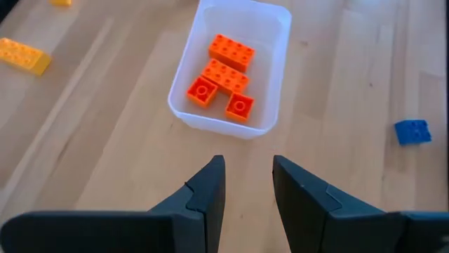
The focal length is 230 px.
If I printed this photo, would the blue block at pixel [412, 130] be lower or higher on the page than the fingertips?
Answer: higher
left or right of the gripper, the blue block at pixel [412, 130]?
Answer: right
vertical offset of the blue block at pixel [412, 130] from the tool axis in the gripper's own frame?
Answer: down 5.5cm
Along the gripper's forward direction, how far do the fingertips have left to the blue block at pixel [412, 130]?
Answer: 20.4cm
